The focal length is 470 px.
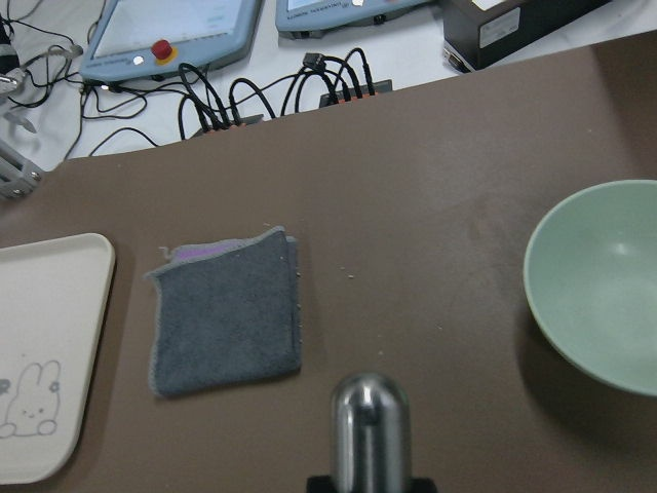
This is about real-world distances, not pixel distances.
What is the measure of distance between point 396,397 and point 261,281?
0.873 feet

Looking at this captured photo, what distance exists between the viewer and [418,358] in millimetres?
339

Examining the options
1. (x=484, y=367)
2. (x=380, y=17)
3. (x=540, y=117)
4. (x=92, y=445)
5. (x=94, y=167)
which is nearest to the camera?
(x=484, y=367)

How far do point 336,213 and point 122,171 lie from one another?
25.2 cm

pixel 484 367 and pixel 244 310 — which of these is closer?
pixel 484 367

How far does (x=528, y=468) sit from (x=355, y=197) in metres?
0.241

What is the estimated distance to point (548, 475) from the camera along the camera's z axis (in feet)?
0.940

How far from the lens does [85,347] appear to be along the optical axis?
417 millimetres

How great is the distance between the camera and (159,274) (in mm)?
420

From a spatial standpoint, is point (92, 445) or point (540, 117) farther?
point (540, 117)

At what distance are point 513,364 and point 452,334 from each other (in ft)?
0.147

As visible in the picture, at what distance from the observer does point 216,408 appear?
0.362m

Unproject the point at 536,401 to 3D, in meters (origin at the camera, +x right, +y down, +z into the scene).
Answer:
(0.133, 0.101, 0.306)

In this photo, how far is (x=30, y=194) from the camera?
1.740ft

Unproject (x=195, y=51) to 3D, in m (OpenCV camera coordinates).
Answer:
(-0.196, -0.283, 0.694)

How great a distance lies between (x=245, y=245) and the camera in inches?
16.21

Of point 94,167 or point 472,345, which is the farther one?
point 94,167

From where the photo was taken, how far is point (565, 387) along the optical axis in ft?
1.003

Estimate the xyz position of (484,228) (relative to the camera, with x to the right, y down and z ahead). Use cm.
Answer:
(12.1, -1.3, 37.1)

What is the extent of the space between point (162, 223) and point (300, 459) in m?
0.259

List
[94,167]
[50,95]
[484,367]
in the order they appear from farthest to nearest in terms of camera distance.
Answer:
[50,95] → [94,167] → [484,367]

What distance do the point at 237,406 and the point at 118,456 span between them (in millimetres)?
102

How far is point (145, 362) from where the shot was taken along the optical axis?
0.397 meters
